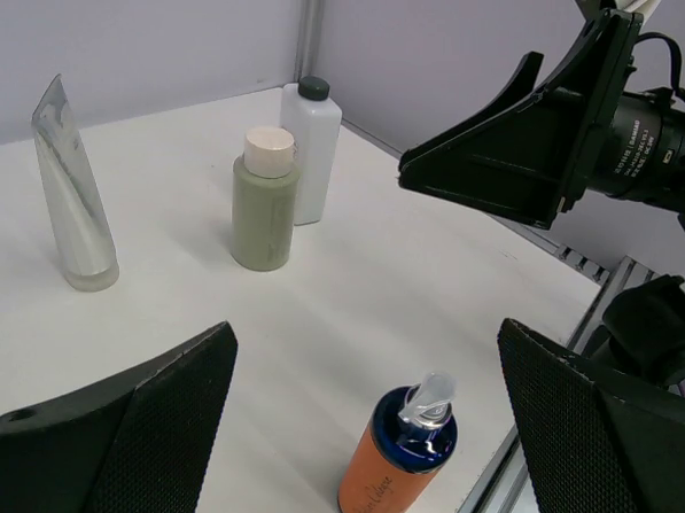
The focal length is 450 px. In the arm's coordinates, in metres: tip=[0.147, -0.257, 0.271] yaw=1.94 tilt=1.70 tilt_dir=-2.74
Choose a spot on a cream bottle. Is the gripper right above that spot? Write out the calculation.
Cream bottle: at (266, 201)
Where the gripper would land: below the image
Gap right in the image ≈ -0.070 m
Gap up in the image ≈ 0.287 m
Image right, in the arm's axes = (cos(yaw), sin(yaw)) = (cos(1.94), sin(1.94)) = (-0.361, 0.933)
Image up, in the arm's axes = (-sin(yaw), cos(yaw)) = (-0.933, -0.361)
Move = gap right × image right + gap up × image up = -0.070 × (-0.361, 0.933) + 0.287 × (-0.933, -0.361) = (-0.243, -0.169) m
Target = tip + move = (0.147, -0.257) + (-0.243, -0.169) = (-0.096, -0.426) m
Length of the move = √((-0.243)² + (-0.169)²) = 0.296 m
Lined up (within 0.02 m)? 0.296 ≥ 0.02, so no
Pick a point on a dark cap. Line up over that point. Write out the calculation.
Dark cap: at (313, 88)
Where the gripper would land: below the image
Gap right in the image ≈ -0.043 m
Gap up in the image ≈ 0.409 m
Image right, in the arm's axes = (cos(yaw), sin(yaw)) = (cos(1.94), sin(1.94)) = (-0.361, 0.933)
Image up, in the arm's axes = (-sin(yaw), cos(yaw)) = (-0.933, -0.361)
Move = gap right × image right + gap up × image up = -0.043 × (-0.361, 0.933) + 0.409 × (-0.933, -0.361) = (-0.366, -0.188) m
Target = tip + move = (0.147, -0.257) + (-0.366, -0.188) = (-0.219, -0.445) m
Length of the move = √((-0.366)² + (-0.188)²) = 0.411 m
Already lined up (within 0.02 m)? 0.411 ≥ 0.02, so no
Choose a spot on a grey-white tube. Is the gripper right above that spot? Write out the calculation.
Grey-white tube: at (71, 189)
Where the gripper would land: below the image
Gap right in the image ≈ -0.216 m
Gap up in the image ≈ 0.214 m
Image right, in the arm's axes = (cos(yaw), sin(yaw)) = (cos(1.94), sin(1.94)) = (-0.361, 0.933)
Image up, in the arm's axes = (-sin(yaw), cos(yaw)) = (-0.933, -0.361)
Move = gap right × image right + gap up × image up = -0.216 × (-0.361, 0.933) + 0.214 × (-0.933, -0.361) = (-0.122, -0.279) m
Target = tip + move = (0.147, -0.257) + (-0.122, -0.279) = (0.025, -0.536) m
Length of the move = √((-0.122)² + (-0.279)²) = 0.305 m
Lined up (within 0.02 m)? 0.305 ≥ 0.02, so no
